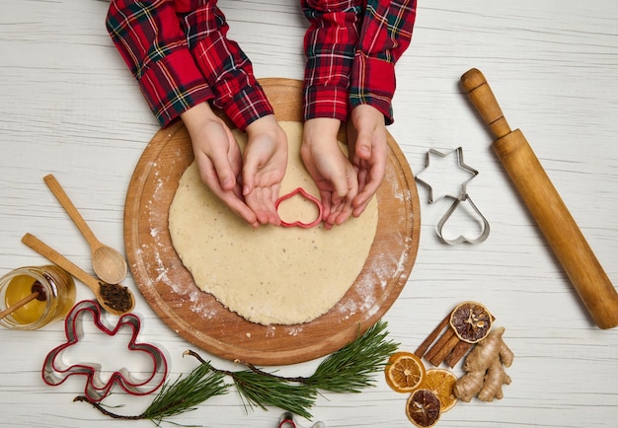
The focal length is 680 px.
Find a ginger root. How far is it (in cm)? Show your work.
Pixel: (486, 369)
Edge pixels: (469, 400), (503, 327)
Size in pixels = sqrt((503 - 469)^2 + (400 - 327)^2) = 81 px
True size: about 10.4 cm
Distance = focal length * true size / size in pixels = 680 * 10.4 / 81 = 87.3 cm
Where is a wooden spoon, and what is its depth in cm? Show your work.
Pixel: (79, 274)
Edge pixels: (24, 235), (131, 310)
Size in pixels = sqrt((131 - 24)^2 + (310 - 235)^2) = 131 px
True size: about 16.2 cm
Distance = focal length * true size / size in pixels = 680 * 16.2 / 131 = 84.1 cm
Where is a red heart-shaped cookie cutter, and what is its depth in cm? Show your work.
Pixel: (307, 197)
Edge pixels: (281, 196), (321, 221)
Size in pixels = sqrt((321 - 281)^2 + (221 - 196)^2) = 47 px
True size: about 5.8 cm
Distance = focal length * true size / size in pixels = 680 * 5.8 / 47 = 83.9 cm
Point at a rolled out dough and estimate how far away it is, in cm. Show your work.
Pixel: (270, 250)
Edge pixels: (169, 225), (360, 270)
Size in pixels = sqrt((360 - 169)^2 + (270 - 225)^2) = 196 px
True size: about 24.3 cm
Distance = focal length * true size / size in pixels = 680 * 24.3 / 196 = 84.3 cm
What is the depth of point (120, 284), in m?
0.849
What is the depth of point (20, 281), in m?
0.822
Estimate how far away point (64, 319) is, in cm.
85.4
